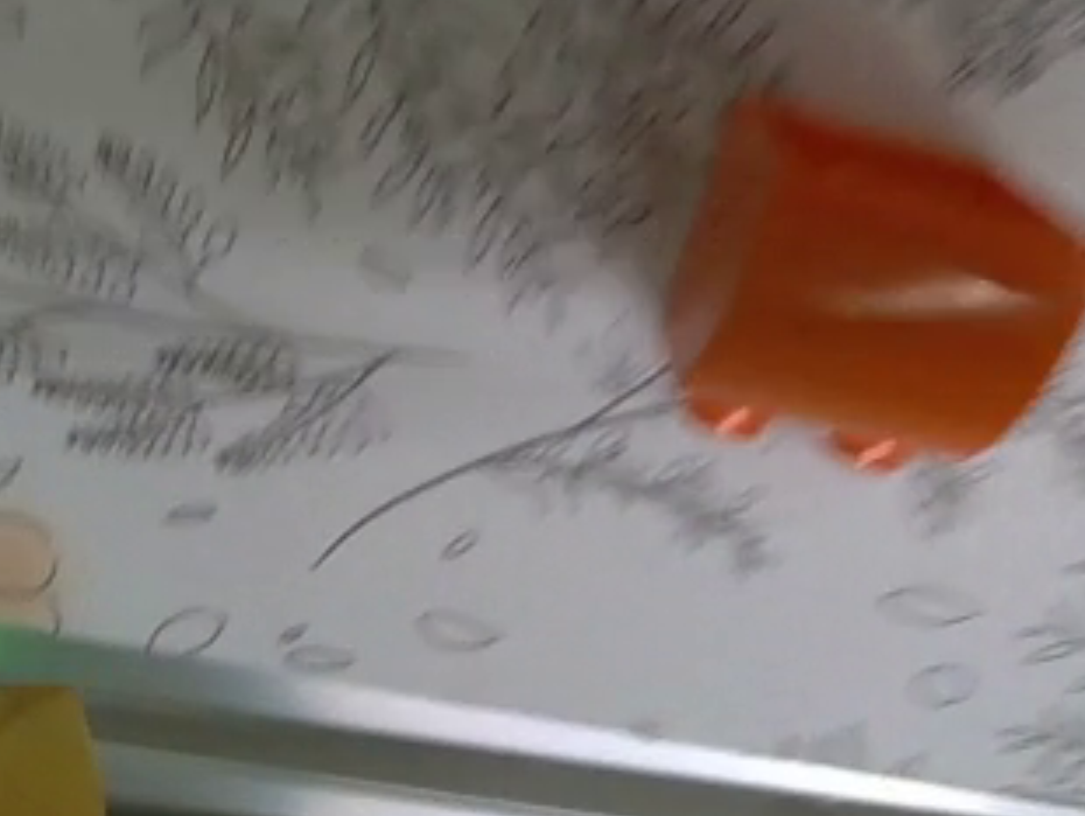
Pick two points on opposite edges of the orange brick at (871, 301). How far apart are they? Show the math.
True size ~ 3.9 cm
Opposite edges: (687, 240), (1056, 363)
Apparent size = sqrt((1056 - 687)**2 + (363 - 240)**2) = 389 px
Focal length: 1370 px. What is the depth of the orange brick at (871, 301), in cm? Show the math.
Depth = focal length * true size / apparent size = 1370 * 3.9 / 389 = 13.7 cm
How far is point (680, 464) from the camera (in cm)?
15.5
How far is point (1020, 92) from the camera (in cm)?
14.6
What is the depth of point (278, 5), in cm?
13.7
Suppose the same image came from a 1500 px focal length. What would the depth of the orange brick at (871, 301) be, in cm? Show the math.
Depth = focal length * true size / apparent size = 1500 * 3.9 / 389 = 15.0 cm
